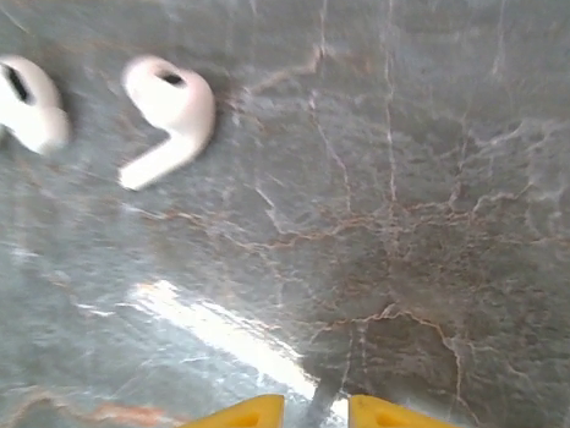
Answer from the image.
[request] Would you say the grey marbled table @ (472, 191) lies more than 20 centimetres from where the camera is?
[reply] no
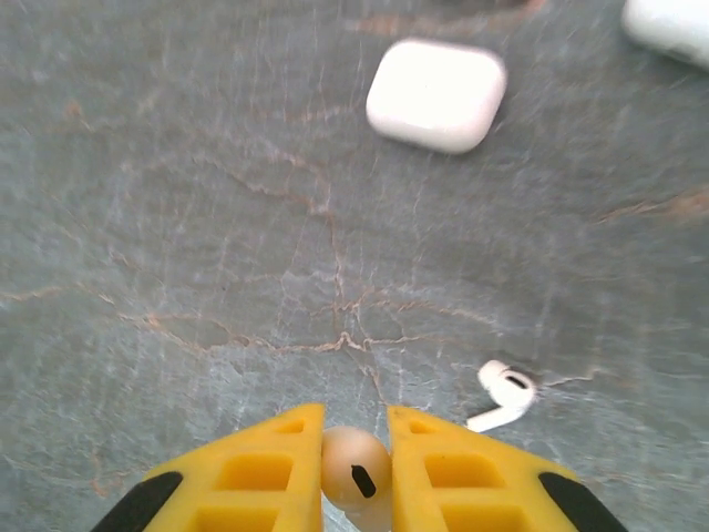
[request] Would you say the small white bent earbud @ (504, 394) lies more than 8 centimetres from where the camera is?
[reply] yes
